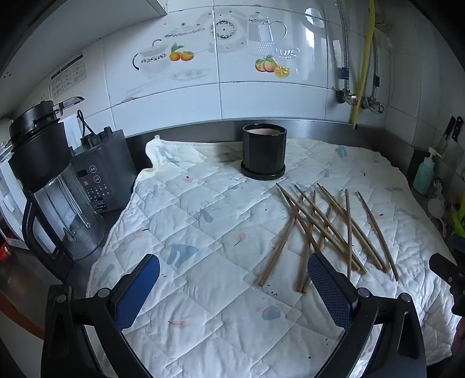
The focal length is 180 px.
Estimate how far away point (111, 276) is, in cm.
21.8
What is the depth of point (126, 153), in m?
0.393
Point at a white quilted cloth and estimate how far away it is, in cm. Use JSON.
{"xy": [214, 225], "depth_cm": 30.8}
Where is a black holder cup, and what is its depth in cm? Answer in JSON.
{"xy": [264, 141], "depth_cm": 36.2}
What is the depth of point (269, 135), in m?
0.352
